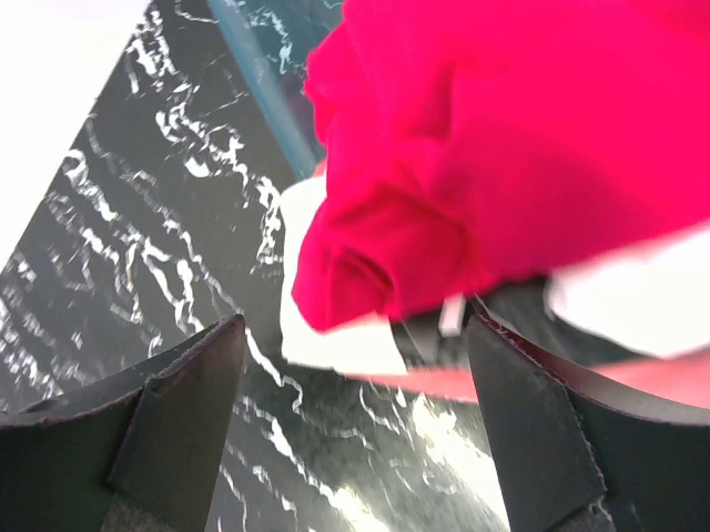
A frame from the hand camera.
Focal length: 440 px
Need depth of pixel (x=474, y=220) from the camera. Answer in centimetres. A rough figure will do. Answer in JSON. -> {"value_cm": 15}
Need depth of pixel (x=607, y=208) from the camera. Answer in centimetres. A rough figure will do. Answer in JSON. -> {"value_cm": 13}
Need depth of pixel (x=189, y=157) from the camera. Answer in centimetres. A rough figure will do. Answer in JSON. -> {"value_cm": 36}
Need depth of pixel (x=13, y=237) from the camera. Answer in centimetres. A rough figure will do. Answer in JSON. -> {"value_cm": 45}
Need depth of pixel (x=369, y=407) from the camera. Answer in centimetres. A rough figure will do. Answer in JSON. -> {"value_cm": 31}
